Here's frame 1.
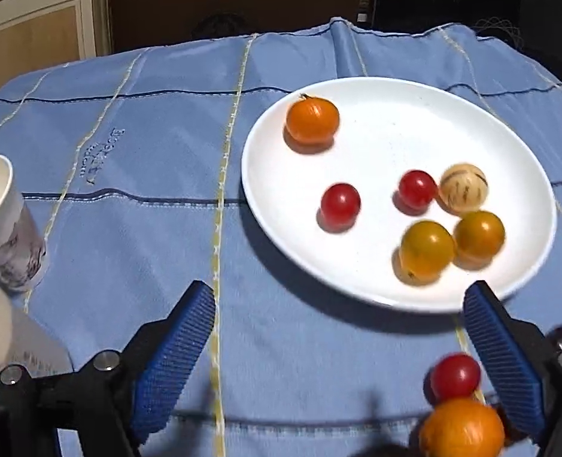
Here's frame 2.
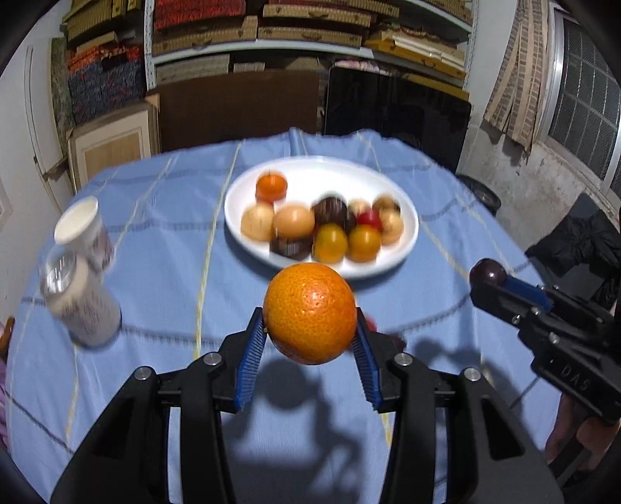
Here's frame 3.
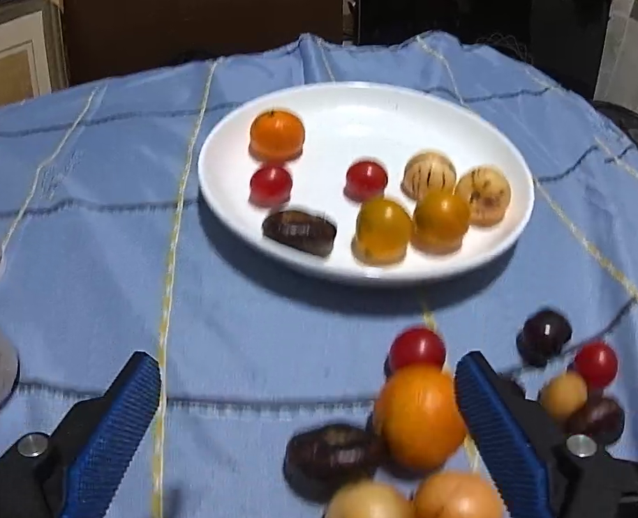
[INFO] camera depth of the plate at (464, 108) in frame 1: 32 cm.
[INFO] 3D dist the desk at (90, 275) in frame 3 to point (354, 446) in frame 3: 21 cm.
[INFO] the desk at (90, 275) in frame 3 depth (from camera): 27 cm.
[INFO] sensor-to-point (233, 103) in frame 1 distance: 37 cm.
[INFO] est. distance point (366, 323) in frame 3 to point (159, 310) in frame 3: 13 cm.
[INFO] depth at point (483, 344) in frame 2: 20 cm.
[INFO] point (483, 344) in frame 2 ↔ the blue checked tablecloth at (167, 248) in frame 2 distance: 40 cm.
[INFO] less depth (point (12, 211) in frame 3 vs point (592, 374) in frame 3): Point (592, 374) in frame 3.
